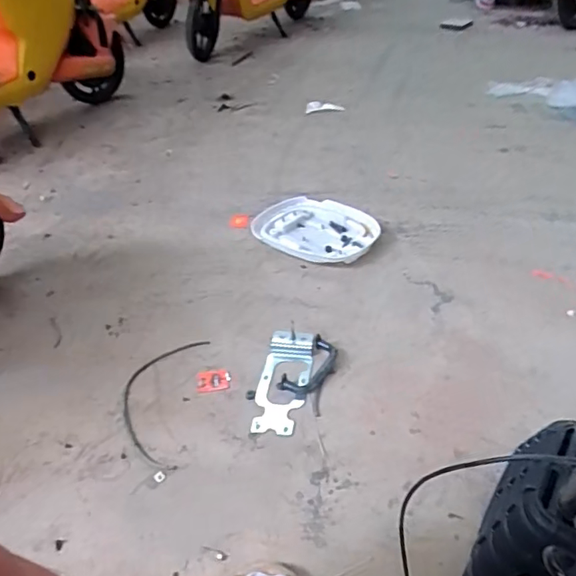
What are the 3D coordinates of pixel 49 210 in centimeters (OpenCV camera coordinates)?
(-76.8, -25.0, 167.9)

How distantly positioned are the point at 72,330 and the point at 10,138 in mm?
1228

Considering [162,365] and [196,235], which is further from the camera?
[196,235]

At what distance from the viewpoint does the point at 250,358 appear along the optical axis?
1.127m

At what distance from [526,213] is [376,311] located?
602 mm

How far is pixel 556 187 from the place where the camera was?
4.993 ft

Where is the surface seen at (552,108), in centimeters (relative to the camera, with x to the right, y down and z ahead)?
(110.9, -75.5, 211.5)

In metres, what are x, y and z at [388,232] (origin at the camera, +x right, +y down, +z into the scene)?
(0.297, -0.163, 1.495)

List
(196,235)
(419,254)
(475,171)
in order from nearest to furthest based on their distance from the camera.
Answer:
1. (419,254)
2. (196,235)
3. (475,171)

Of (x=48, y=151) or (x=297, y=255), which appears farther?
(x=48, y=151)

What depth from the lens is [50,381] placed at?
1.123 meters

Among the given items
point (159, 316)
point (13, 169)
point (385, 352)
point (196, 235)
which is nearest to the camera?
point (385, 352)

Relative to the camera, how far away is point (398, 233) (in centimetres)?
150.4

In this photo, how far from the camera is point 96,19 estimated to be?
196.2 cm

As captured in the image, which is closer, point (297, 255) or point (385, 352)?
point (385, 352)

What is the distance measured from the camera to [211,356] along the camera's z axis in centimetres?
114.2

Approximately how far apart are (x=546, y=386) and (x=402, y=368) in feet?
0.938

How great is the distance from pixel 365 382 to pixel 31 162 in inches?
63.18

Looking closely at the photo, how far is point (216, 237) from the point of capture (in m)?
1.528

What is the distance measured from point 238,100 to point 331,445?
1.946 m

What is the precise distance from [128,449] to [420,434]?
1.788 ft

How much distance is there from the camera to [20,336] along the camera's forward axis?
1.230 meters

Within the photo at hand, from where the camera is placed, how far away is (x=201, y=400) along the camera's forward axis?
104.5 cm
